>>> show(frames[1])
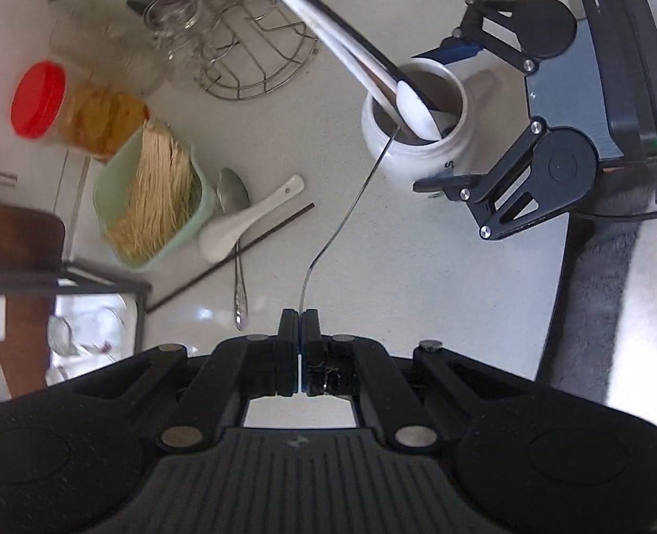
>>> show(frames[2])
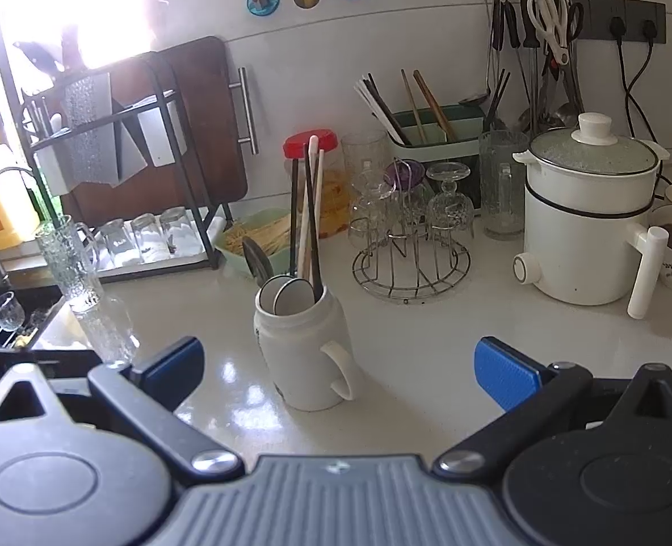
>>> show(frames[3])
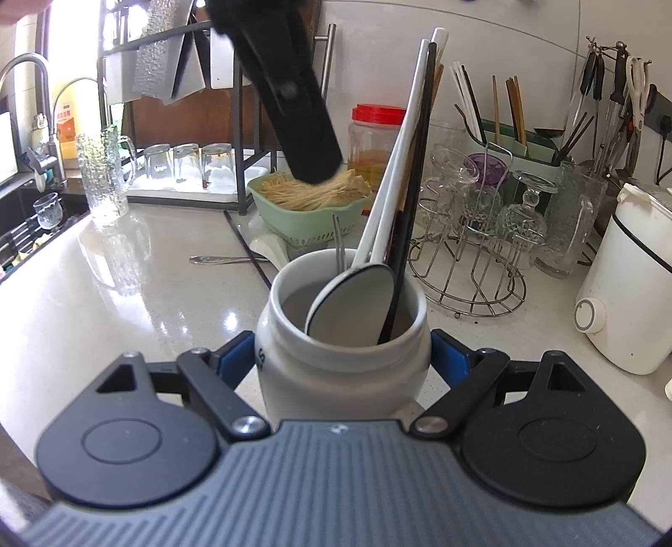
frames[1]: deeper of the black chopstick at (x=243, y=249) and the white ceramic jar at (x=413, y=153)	the black chopstick
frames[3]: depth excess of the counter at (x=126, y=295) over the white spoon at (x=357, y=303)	17 centimetres
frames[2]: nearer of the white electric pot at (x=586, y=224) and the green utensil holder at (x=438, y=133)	the white electric pot
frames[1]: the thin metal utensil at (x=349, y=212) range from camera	38 centimetres
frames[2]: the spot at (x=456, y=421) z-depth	37 centimetres
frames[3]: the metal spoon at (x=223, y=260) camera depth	36 centimetres
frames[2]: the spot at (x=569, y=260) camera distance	43 centimetres
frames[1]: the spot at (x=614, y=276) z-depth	29 centimetres
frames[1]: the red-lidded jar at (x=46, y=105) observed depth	31 centimetres
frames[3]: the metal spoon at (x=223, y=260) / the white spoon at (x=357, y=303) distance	28 centimetres
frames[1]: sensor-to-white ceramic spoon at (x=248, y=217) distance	40 centimetres
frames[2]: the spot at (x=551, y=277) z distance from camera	46 centimetres
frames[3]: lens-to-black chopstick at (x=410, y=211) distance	13 centimetres
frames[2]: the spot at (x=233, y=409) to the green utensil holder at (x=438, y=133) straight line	52 centimetres
